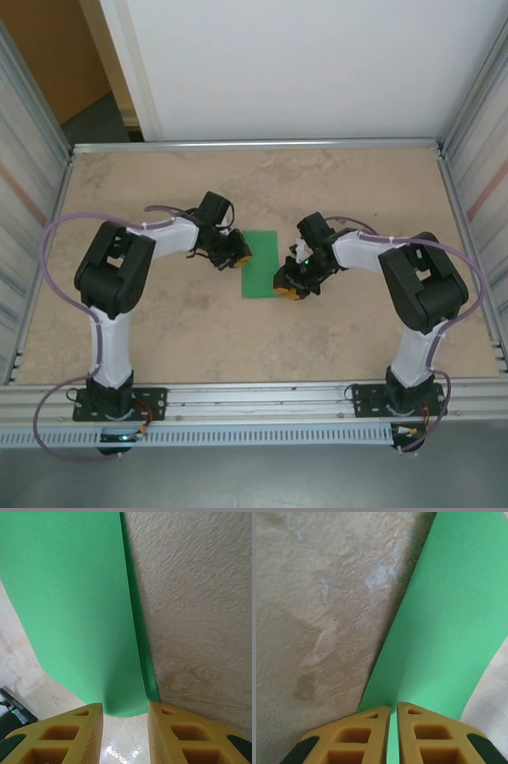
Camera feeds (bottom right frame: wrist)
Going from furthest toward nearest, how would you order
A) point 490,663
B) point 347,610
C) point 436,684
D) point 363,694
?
1. point 490,663
2. point 436,684
3. point 363,694
4. point 347,610

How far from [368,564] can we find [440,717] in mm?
58

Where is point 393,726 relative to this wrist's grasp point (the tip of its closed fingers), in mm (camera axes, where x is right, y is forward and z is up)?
(2, 5, -9)

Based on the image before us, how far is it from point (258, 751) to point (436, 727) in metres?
0.057

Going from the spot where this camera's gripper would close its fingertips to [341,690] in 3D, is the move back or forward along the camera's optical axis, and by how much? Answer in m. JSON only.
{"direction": "back", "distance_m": 0.023}

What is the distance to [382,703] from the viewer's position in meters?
0.088

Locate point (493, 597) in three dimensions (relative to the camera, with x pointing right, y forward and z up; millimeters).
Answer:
(55, 98, 20)

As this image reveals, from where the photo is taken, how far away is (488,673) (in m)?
0.145

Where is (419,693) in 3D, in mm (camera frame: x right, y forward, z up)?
(19, 102, -28)

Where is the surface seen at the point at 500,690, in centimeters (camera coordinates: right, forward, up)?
(10.9, 18.4, -4.9)

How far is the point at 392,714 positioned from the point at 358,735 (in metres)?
0.026

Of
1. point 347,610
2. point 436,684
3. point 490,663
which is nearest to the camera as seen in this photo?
point 347,610

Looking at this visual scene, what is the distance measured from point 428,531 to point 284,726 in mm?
74

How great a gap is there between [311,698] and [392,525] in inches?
2.21

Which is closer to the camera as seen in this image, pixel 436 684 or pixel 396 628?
pixel 396 628

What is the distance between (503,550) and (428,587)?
0.043 metres

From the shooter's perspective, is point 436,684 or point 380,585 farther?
point 436,684

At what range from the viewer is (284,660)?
0.055 metres

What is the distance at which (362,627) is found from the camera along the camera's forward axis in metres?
0.063

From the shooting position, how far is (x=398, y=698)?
9.3cm

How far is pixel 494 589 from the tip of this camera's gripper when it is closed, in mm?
76

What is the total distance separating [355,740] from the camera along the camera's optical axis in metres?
0.074

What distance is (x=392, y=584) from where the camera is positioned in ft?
0.204

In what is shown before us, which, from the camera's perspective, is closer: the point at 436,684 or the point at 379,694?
the point at 379,694

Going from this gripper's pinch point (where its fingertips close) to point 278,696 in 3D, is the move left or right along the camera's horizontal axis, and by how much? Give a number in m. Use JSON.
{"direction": "left", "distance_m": 0.033}

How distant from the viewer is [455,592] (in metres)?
0.080

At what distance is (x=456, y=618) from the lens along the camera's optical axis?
0.292ft
